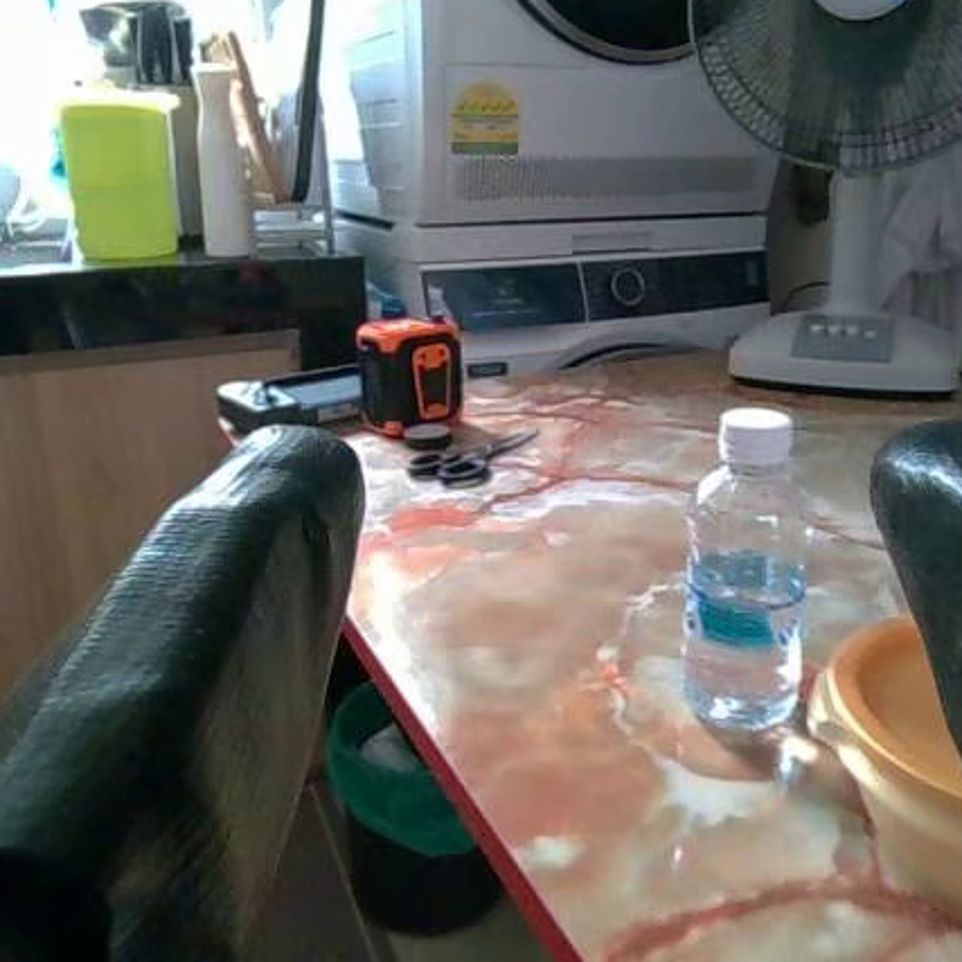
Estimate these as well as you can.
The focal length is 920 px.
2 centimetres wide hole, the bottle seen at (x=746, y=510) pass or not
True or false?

false

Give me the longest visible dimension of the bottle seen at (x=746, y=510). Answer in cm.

13.9

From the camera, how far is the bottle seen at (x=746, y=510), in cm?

38.0

